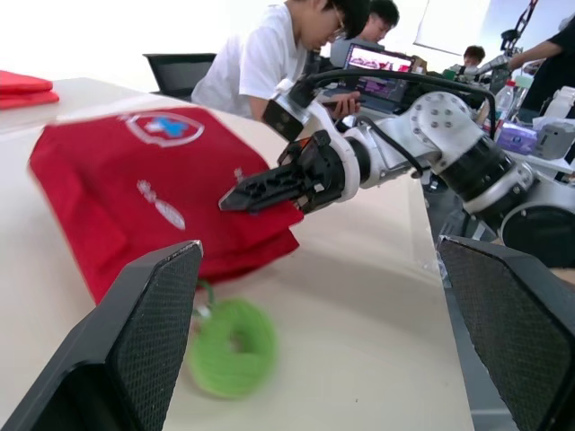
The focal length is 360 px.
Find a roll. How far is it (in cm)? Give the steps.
Location: (232, 347)
Edges: (198, 332), (271, 369)
Span in pixels = sqrt((271 - 198)^2 + (369 - 332)^2) = 82 px
True span ≈ 5.5 cm
Distance = focal length * true span / span in pixels = 360 * 5.5 / 82 = 24.1 cm
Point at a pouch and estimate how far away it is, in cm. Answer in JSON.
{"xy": [152, 193], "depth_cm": 28.4}
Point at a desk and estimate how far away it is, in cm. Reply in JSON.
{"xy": [364, 260], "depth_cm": 36.8}
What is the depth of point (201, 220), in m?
0.28
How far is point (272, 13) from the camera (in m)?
0.97
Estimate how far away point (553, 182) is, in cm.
30.5
